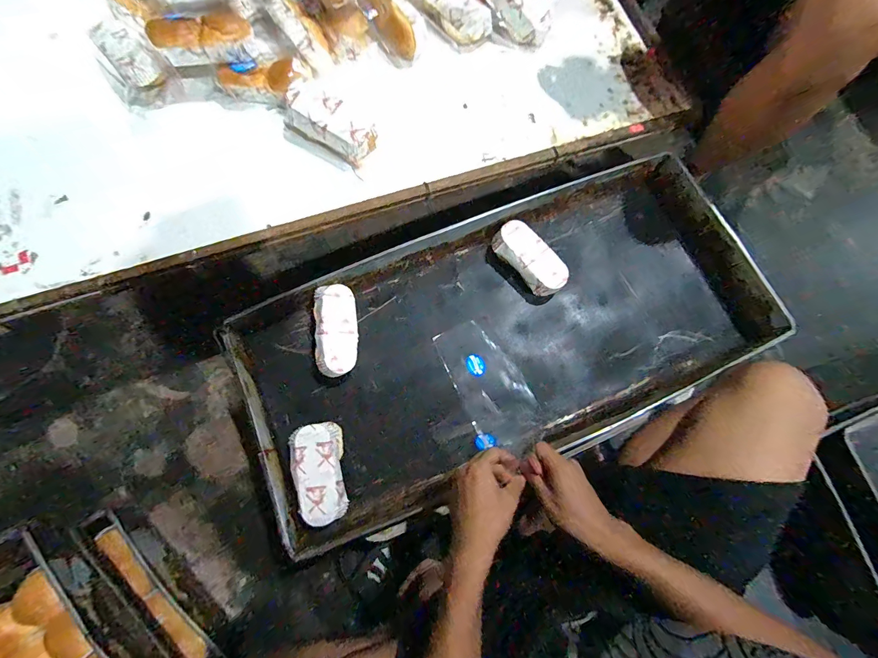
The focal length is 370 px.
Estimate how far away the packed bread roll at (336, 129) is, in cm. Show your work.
Edges: (286, 93), (376, 146)
True size ≈ 15.4 cm
Size in the image = √((376 - 286)² + (146 - 93)²) = 104 px
Depth = focal length × true size / size in the image = 370 × 15.4 / 104 = 54.8 cm
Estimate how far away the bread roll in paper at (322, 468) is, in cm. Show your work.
Edges: (313, 424), (323, 527)
True size ≈ 15.4 cm
Size in the image = √((323 - 313)² + (527 - 424)²) = 103 px
Depth = focal length × true size / size in the image = 370 × 15.4 / 103 = 55.3 cm
